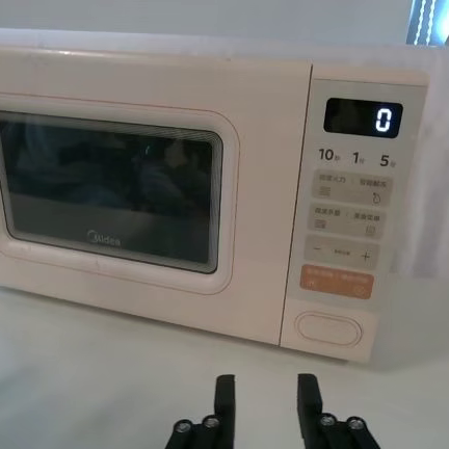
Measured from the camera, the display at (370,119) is 28.7 centimetres away.
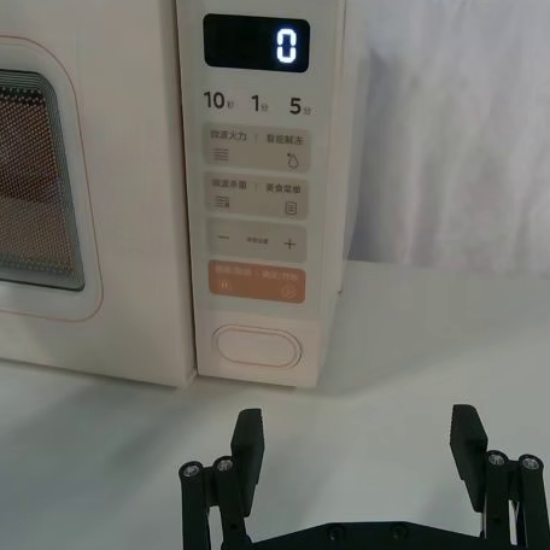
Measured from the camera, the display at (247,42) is 23.0 centimetres away.
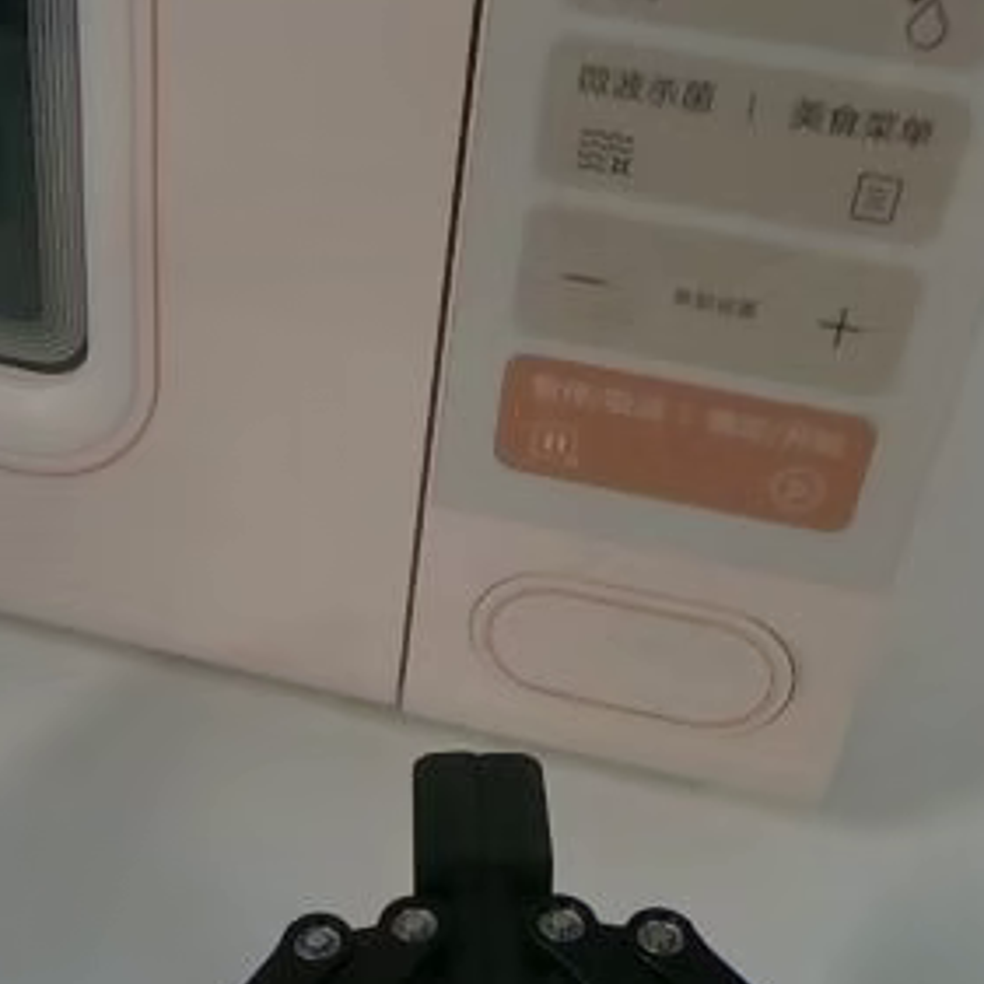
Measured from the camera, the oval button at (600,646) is 24.5 centimetres away.
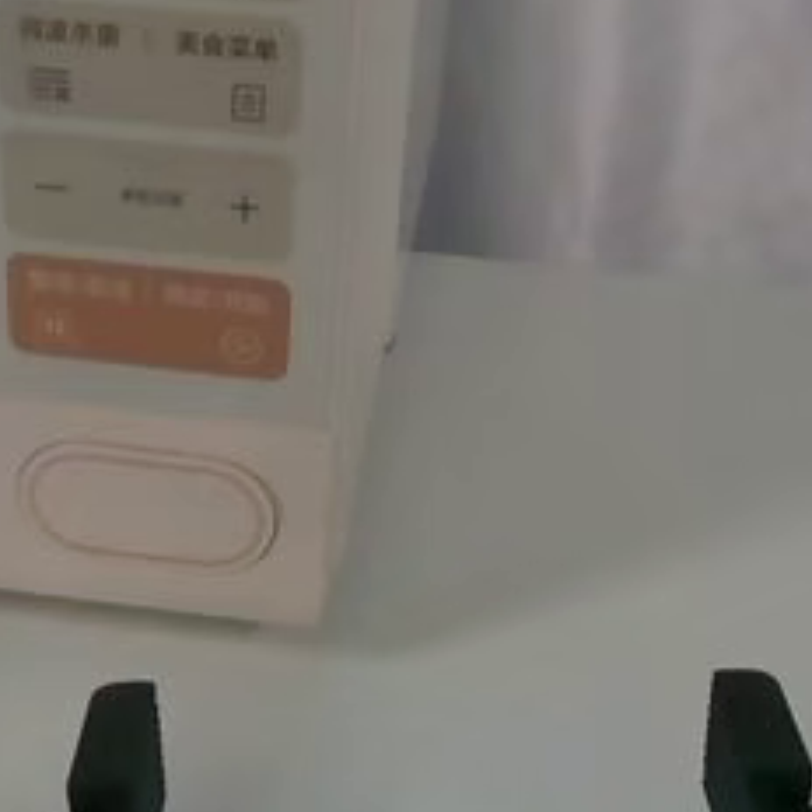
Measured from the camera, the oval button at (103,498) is 30.0 centimetres away.
